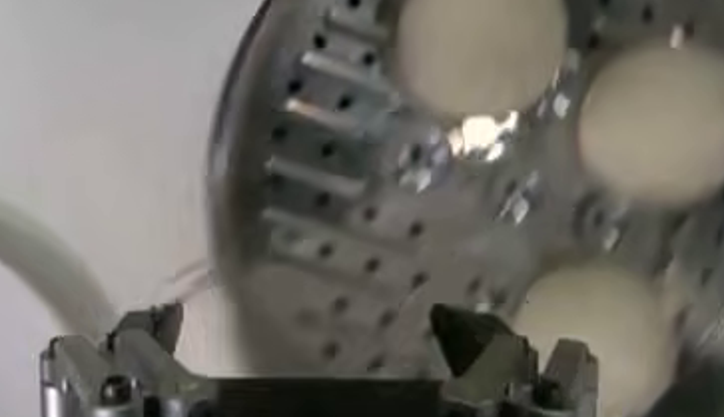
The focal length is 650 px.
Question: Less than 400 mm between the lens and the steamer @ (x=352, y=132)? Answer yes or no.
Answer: yes

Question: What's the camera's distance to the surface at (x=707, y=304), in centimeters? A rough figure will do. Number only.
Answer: 36

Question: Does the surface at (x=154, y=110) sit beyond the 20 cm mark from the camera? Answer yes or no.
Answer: yes

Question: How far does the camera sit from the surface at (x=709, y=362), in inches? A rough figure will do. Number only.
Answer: 14

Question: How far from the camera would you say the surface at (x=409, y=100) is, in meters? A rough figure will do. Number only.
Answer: 0.31

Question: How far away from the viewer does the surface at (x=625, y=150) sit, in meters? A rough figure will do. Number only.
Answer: 0.31

